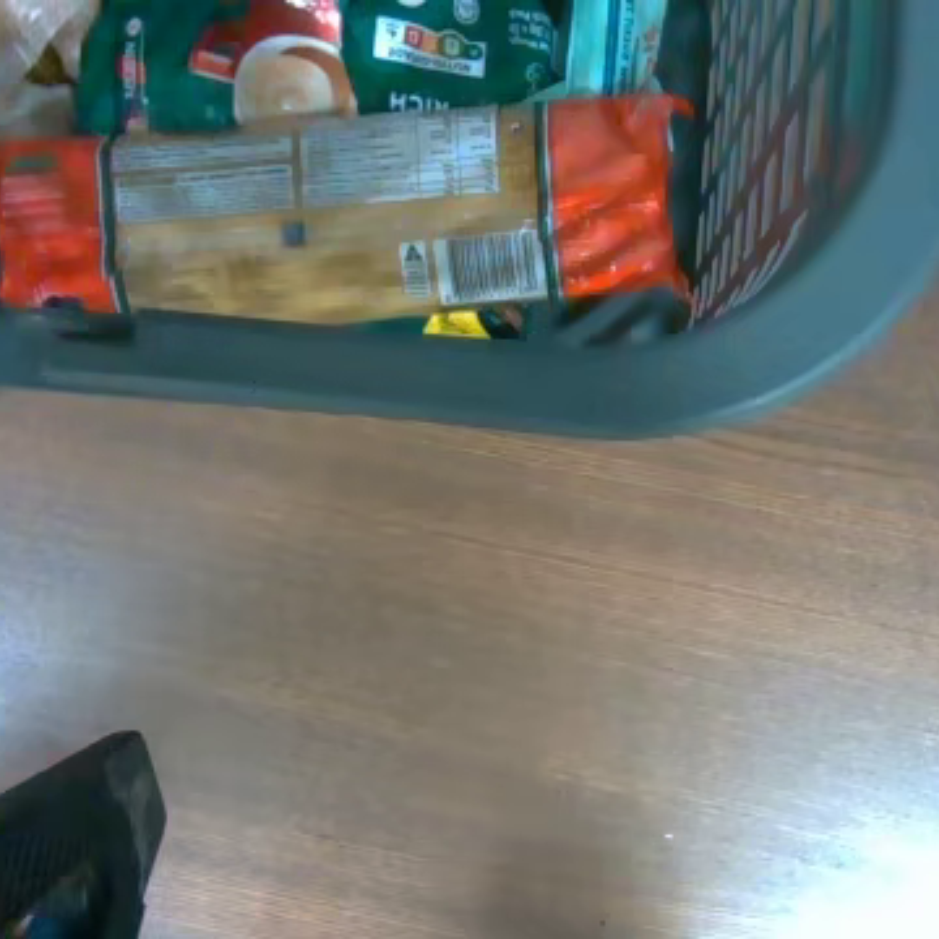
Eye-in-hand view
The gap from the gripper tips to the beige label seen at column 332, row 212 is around 30 cm.
